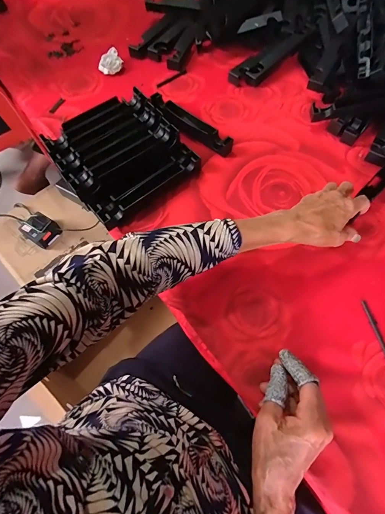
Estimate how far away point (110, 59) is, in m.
0.657
